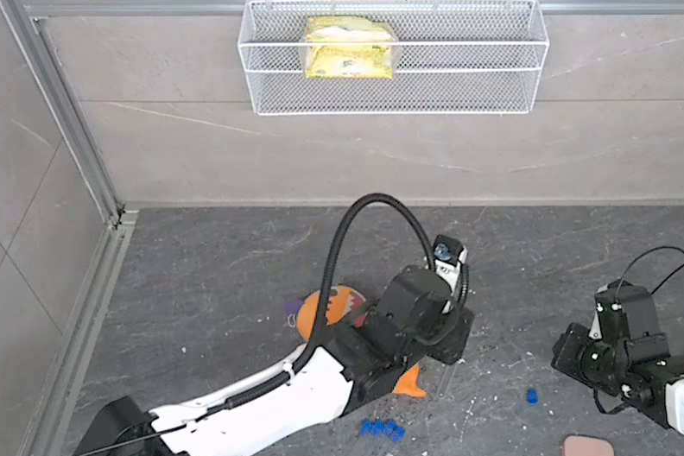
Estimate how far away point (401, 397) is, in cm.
97.4
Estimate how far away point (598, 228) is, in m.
1.20
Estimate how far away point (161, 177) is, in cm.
122.2
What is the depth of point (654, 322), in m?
0.71
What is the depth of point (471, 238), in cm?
118.9
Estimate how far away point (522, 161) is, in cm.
119.3
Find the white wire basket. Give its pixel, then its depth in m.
(497, 63), 0.903 m
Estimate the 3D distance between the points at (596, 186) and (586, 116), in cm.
17.2
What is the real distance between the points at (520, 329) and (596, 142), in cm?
38.0
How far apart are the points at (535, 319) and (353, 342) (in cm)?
53.3
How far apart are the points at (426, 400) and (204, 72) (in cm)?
64.3
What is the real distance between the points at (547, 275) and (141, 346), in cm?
71.0
